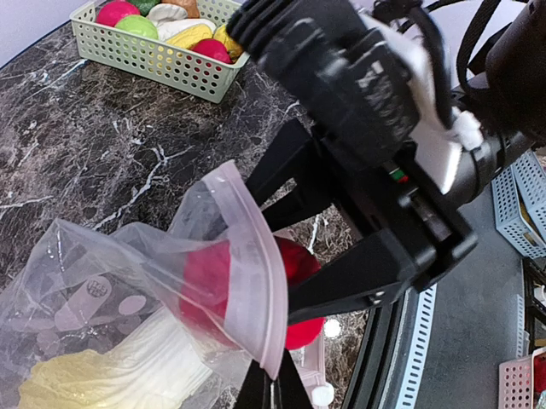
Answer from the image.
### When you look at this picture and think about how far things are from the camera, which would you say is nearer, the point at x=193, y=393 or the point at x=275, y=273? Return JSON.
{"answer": "point at x=275, y=273"}

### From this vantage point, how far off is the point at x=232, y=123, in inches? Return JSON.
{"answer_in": 16.6}

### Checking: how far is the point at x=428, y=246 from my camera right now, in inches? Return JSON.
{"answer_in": 3.6}

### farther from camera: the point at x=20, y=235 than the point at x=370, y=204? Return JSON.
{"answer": true}

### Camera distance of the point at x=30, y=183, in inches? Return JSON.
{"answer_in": 10.9}

